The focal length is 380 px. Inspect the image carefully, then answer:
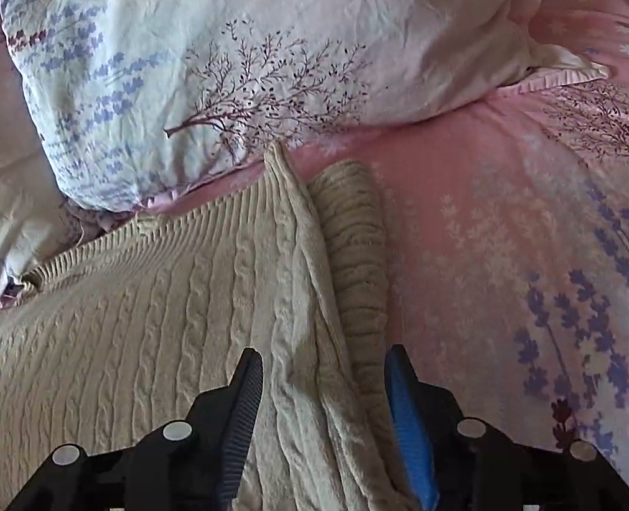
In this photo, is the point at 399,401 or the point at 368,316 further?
the point at 368,316

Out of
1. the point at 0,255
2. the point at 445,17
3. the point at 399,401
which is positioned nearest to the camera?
the point at 399,401

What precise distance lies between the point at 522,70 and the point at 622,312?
19.6 centimetres

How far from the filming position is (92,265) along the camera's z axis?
305 mm

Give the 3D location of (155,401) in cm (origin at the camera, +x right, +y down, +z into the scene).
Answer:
(-7.4, 6.7, 15.7)

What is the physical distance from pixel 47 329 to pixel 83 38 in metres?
0.22

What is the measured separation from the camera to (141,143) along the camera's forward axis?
24.9 centimetres

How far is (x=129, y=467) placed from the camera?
61 mm

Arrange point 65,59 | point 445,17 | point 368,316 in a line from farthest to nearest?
point 65,59 → point 445,17 → point 368,316

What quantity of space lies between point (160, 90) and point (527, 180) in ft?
0.76

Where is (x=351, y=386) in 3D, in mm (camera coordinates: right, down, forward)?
(13, 45, 124)

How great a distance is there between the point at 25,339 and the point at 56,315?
0.151 feet

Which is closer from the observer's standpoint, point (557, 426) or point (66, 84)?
point (557, 426)

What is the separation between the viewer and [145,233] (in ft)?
0.95

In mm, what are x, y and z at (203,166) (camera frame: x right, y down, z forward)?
(-83, -66, 272)

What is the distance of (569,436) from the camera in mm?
101

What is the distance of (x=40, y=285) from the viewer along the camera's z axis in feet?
1.09

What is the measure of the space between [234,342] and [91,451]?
9.8 cm

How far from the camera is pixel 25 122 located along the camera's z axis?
0.868ft

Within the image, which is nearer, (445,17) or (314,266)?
(314,266)

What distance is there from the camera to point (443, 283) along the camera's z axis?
0.543 ft

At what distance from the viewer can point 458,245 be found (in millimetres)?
175

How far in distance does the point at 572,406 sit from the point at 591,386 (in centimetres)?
1.1
